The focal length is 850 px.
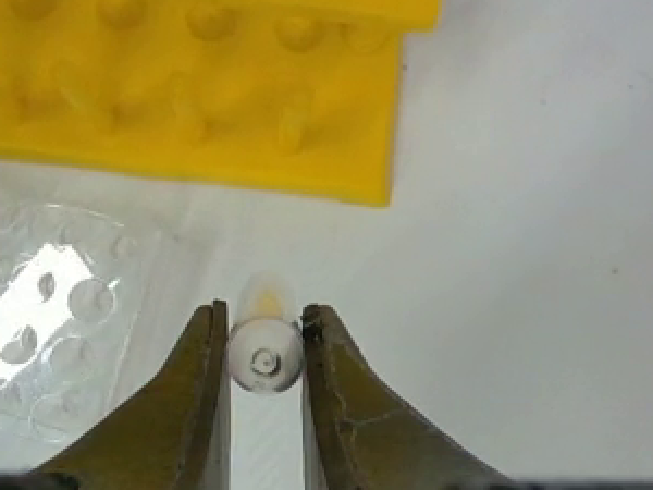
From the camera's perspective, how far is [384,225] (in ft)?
1.022

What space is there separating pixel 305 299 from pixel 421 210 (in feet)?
0.175

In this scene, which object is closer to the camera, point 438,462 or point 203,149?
point 438,462

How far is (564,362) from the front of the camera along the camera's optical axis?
0.313m

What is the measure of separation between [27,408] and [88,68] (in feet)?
0.399

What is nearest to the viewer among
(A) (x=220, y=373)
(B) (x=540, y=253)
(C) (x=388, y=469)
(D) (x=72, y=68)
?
(C) (x=388, y=469)

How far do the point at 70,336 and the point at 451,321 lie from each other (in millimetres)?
137

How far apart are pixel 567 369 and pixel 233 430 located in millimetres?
122

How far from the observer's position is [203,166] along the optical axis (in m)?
0.296

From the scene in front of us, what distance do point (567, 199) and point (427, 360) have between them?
0.259 ft

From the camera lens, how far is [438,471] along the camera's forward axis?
0.079 metres

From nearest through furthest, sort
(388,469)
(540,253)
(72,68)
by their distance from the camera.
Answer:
(388,469) < (72,68) < (540,253)

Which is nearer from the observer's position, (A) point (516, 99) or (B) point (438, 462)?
(B) point (438, 462)

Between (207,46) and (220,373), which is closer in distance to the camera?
(220,373)

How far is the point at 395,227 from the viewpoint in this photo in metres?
0.312

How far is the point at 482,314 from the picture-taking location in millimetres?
312

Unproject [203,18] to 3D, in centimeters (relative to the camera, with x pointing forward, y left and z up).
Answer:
(29.8, 4.4, 8.1)

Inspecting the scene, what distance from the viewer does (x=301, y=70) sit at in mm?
300

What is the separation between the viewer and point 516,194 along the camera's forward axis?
0.316 meters

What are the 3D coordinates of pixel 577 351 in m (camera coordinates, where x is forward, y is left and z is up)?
(0.314, -0.091, -0.038)

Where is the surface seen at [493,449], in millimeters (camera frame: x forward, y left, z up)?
(309, -59, -73)

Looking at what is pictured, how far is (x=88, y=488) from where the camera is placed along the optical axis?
2.85 inches

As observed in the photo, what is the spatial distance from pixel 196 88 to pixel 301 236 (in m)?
0.065
